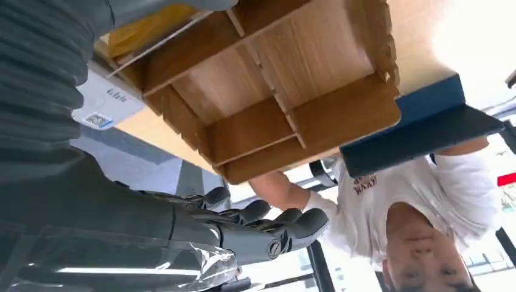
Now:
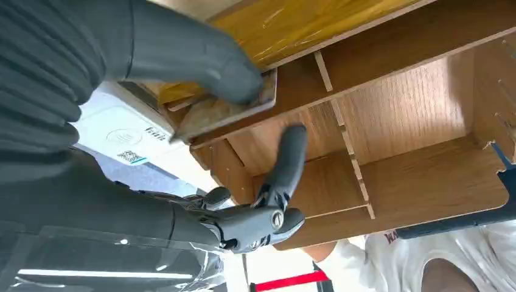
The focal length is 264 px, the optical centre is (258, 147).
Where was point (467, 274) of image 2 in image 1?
[422, 212]
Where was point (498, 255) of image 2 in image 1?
[446, 192]
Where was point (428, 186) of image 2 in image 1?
[345, 116]
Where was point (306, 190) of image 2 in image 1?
[249, 130]
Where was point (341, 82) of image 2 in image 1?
[252, 29]
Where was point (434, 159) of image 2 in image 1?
[350, 94]
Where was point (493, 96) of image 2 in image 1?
[377, 33]
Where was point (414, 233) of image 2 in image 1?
[362, 172]
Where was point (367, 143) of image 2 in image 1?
[297, 87]
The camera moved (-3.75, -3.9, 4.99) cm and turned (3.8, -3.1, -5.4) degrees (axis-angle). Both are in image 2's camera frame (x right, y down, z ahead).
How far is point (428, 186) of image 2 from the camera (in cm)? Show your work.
In image 1: (345, 116)
Lens distortion: small
Without the rotation = (345, 116) rotated by (-3.8, 3.1, 5.4) degrees = (362, 142)
Shift in x = 362 - 428 = -66 px
Pixels from centre = 362 - 258 = 104 px
Depth = (focal length * move right - pixels from centre * move ahead) / shift = (264 * (-3.75) - 104 * 4.99) / (-66) = (-990 - 518.96) / (-66) = -1508.96 / (-66) = 22.9 cm
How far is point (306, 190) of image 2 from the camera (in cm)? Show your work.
In image 1: (249, 130)
Lens distortion: small
Without the rotation = (249, 130) rotated by (-3.8, 3.1, 5.4) degrees = (264, 147)
Shift in y = 147 - 190 = -43 px
Pixels from centre = 147 - 147 = 0 px
Depth = (focal length * move down - pixels from centre * move ahead) / shift = (264 * (-3.9) - 0 * 4.99) / (-43) = (-1029.6 - 0) / (-43) = -1029.6 / (-43) = 23.9 cm
